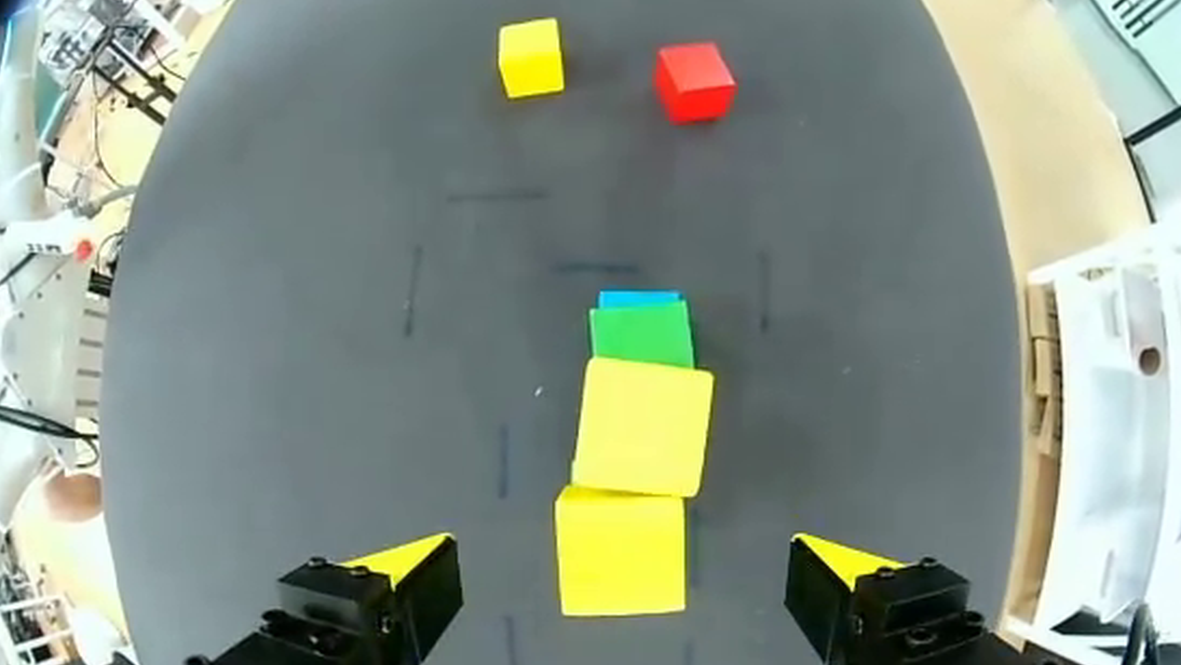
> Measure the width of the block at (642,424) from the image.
The width across the block at (642,424) works out to 1.2 inches.
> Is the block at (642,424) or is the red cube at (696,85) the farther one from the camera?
Of the two, the block at (642,424) and the red cube at (696,85), the farther is the red cube.
